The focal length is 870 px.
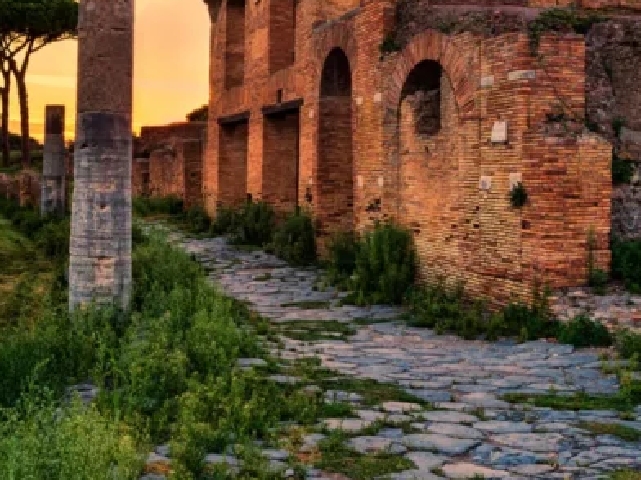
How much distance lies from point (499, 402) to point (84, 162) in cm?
503

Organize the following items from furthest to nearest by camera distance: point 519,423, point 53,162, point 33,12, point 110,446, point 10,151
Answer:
1. point 10,151
2. point 33,12
3. point 53,162
4. point 519,423
5. point 110,446

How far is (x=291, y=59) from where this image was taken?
17770mm

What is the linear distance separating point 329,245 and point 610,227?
4914 millimetres

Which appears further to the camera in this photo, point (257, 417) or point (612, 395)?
point (612, 395)

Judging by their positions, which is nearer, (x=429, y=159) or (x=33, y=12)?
(x=429, y=159)

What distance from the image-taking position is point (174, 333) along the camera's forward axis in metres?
7.00

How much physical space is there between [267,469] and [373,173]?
819cm

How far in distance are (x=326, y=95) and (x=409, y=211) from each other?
3.69 metres

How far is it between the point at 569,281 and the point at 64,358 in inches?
198

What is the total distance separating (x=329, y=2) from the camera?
15.1 meters

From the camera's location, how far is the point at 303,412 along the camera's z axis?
5.54m

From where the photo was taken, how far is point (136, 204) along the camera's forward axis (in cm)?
2514

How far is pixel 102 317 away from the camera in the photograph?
8044mm

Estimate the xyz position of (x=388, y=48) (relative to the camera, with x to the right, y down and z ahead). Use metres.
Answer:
(0.92, -2.62, 11.70)

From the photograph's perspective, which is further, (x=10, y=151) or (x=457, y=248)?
(x=10, y=151)

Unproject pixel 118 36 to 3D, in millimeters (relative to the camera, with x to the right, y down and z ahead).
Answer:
(-2073, -2092, 8789)

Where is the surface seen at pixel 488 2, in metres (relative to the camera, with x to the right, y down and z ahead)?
(2.19, -3.12, 11.22)

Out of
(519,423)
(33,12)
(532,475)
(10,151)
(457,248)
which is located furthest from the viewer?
(10,151)

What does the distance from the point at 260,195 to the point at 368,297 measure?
7031mm

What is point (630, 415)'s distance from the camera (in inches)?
227

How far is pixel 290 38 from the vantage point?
1792 cm

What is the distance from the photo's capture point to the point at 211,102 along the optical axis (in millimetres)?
21804
